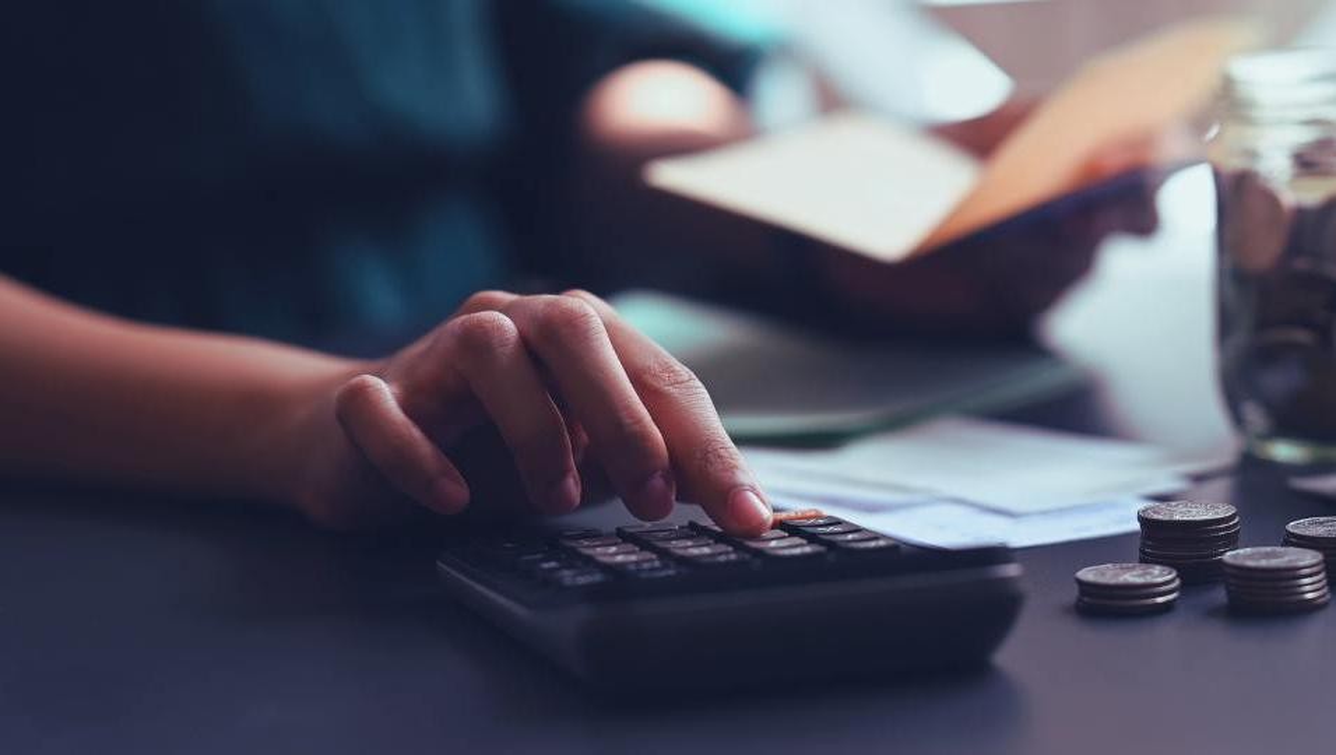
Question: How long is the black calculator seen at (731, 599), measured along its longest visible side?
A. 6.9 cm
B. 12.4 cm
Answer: B. 12.4 cm

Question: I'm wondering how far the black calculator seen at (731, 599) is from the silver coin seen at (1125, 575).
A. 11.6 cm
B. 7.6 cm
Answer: A. 11.6 cm

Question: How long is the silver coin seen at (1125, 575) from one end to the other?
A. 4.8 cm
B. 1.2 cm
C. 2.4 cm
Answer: C. 2.4 cm

